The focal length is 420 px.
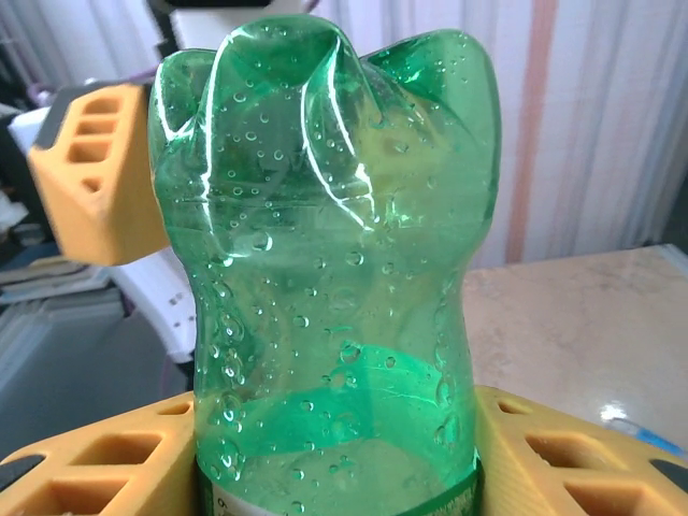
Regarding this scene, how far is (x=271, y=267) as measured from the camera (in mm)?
66

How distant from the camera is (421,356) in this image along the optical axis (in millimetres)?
69

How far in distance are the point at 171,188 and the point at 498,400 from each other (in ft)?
0.241

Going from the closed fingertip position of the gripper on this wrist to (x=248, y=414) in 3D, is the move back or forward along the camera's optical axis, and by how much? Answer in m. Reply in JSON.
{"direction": "back", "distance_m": 0.027}

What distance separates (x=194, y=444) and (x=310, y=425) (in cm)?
2.5

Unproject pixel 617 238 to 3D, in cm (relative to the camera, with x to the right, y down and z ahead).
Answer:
(55.8, -3.5, 84.9)

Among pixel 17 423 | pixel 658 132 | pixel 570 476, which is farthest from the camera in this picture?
pixel 658 132

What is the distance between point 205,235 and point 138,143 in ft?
0.251

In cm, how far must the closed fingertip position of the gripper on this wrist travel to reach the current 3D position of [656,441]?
53.9

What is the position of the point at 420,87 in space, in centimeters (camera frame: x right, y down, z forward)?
(1.4, -2.9, 7.3)

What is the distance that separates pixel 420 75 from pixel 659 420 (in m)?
0.628

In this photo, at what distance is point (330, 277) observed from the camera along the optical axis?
6.6cm

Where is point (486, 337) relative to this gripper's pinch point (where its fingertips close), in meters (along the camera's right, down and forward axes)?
(0.226, 0.094, 0.568)

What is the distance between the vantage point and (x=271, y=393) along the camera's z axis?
66 mm

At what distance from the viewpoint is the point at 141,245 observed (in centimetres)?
12.2

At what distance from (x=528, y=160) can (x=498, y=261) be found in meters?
0.220

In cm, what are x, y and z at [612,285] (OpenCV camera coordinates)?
(46.2, 5.1, 71.6)

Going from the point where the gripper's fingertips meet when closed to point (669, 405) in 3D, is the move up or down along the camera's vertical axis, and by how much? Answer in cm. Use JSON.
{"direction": "down", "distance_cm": 15.6}

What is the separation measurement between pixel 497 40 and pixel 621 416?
55.0cm

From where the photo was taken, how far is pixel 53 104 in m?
0.129

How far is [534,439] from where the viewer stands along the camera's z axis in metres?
0.069

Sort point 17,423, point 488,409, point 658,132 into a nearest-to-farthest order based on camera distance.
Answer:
point 488,409
point 17,423
point 658,132

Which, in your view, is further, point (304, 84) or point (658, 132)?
point (658, 132)

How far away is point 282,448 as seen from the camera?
0.210ft

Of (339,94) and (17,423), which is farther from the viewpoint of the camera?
(17,423)

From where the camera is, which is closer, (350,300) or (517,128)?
(350,300)

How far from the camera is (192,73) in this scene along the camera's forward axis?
0.073m
